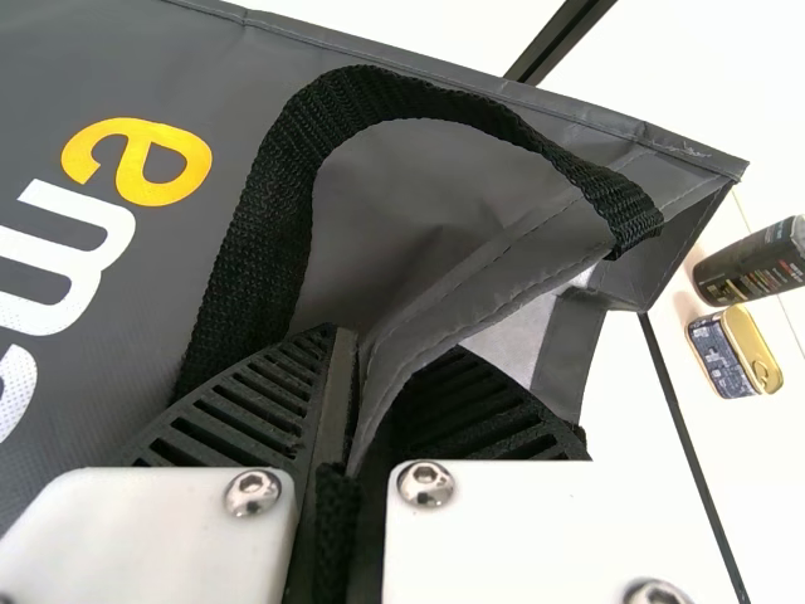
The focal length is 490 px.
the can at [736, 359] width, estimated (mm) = 68
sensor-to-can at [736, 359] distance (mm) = 515
